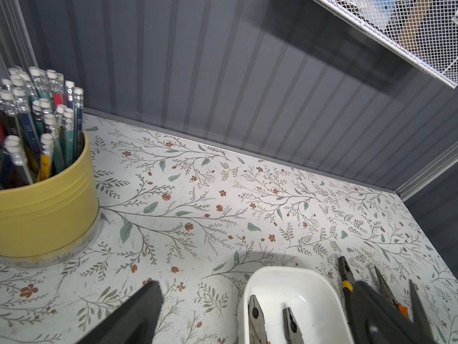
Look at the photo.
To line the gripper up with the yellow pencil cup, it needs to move 21.7 cm to the left.
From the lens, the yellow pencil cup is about 19.6 cm away.
